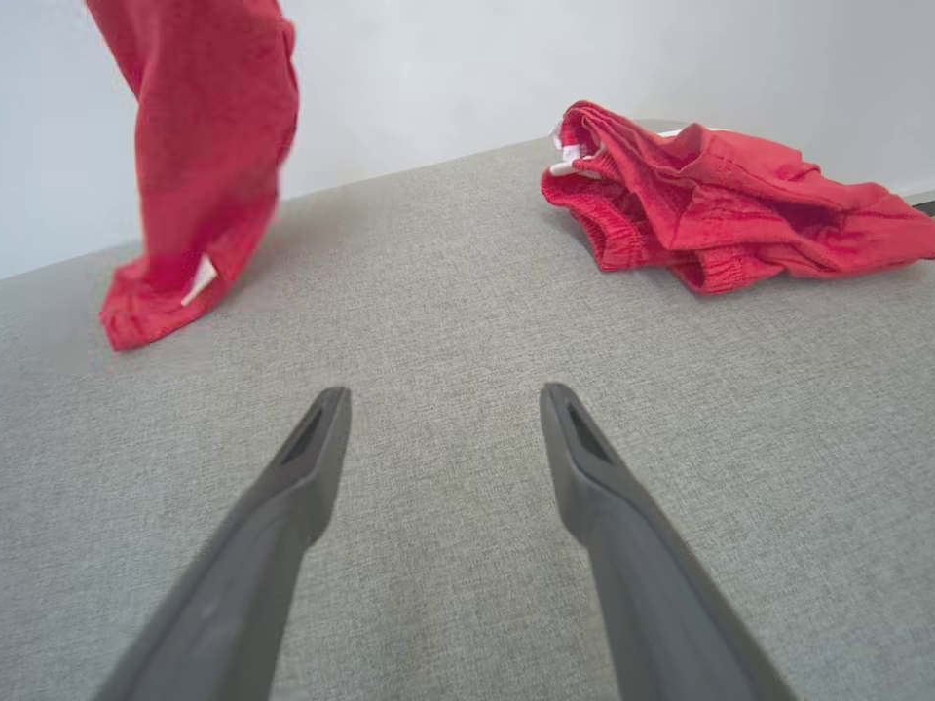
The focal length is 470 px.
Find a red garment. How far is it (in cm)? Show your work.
Location: (706, 202)
Edges: (563, 175), (915, 260)
Size in the image = sqrt((915 - 563)^2 + (260 - 175)^2) = 362 px
True size: about 17.5 cm
Distance = focal length * true size / size in the image = 470 * 17.5 / 362 = 22.7 cm
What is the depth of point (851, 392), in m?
0.185
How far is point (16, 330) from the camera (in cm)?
30.4
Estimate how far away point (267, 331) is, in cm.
25.4
